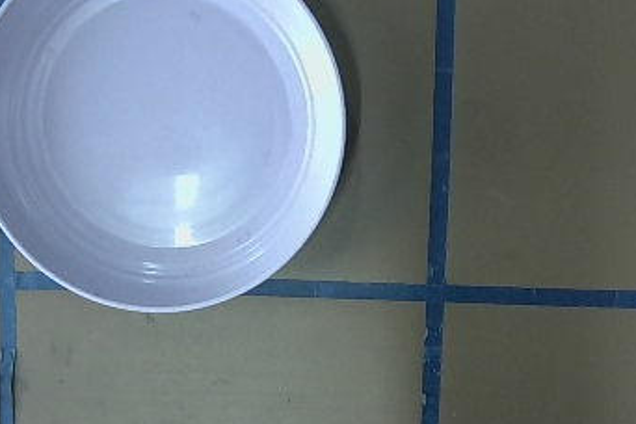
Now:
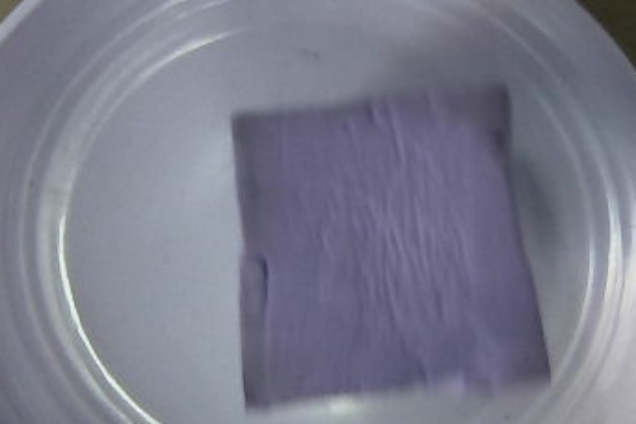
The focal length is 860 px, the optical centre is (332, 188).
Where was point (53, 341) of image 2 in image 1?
[24, 126]
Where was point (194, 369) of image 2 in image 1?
[92, 166]
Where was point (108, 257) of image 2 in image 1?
[67, 91]
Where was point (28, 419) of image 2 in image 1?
out of view
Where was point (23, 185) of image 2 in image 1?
[38, 38]
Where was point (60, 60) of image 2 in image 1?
out of view
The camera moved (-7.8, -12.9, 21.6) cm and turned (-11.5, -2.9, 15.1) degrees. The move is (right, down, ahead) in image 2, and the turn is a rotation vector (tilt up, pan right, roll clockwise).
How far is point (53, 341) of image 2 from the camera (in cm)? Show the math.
In image 1: (24, 126)
Lens distortion: small
With the camera's turn undone = (24, 126) rotated by (11.5, 2.9, -15.1) degrees = (37, 31)
Parallax in y = 31 - 341 = -310 px
Pixels from centre = 31 - 188 = -157 px
Depth = (focal length × move down - pixels from centre × move ahead) / parallax = (860 × (-12.9) - (-157) × 21.6) / (-310) = (-11094 - (-3391.2)) / (-310) = -7702.8 / (-310) = 24.8 cm
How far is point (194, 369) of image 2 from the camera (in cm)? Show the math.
In image 1: (92, 166)
Lens distortion: small
With the camera's turn undone = (92, 166) rotated by (11.5, 2.9, -15.1) degrees = (114, 52)
Parallax in y = 52 - 369 = -317 px
Pixels from centre = 52 - 188 = -136 px
Depth = (focal length × move down - pixels from centre × move ahead) / parallax = (860 × (-12.9) - (-136) × 21.6) / (-317) = (-11094 - (-2937.6)) / (-317) = -8156.4 / (-317) = 25.7 cm
